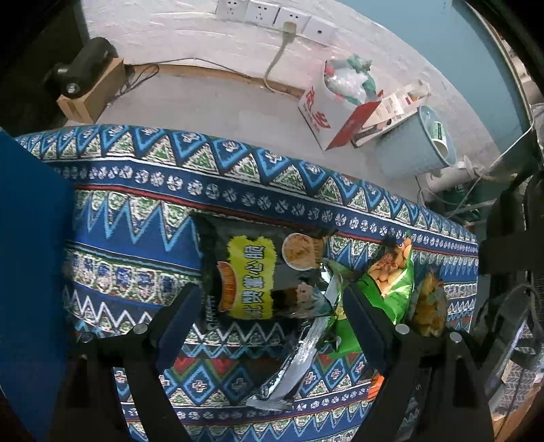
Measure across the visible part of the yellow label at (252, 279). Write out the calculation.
Actual size ≈ 5.2 cm
Endpoints: (251, 239), (253, 319)
Apparent size = √((253 - 251)² + (319 - 239)²) = 80 px
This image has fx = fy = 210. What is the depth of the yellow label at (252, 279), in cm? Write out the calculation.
Depth = focal length × actual size / apparent size = 210 × 5.2 / 80 = 13.7 cm
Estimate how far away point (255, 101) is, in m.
0.610
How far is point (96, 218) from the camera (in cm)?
11.9
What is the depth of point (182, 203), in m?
0.147
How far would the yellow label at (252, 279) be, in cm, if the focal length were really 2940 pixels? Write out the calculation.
Depth = focal length × actual size / apparent size = 2940 × 5.2 / 80 = 191.1 cm
